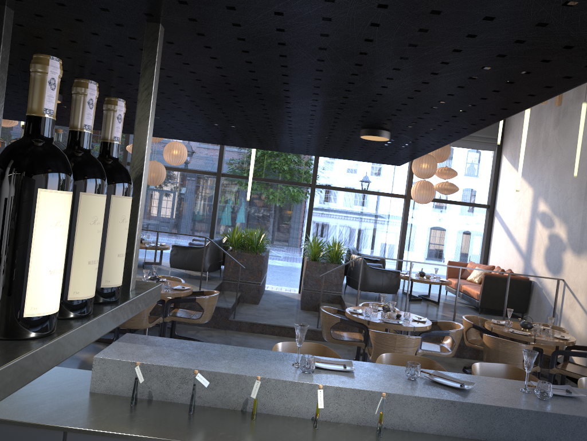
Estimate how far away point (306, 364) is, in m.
2.688
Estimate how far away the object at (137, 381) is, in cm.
247.1
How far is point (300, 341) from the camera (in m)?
2.785
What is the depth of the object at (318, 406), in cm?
246.4
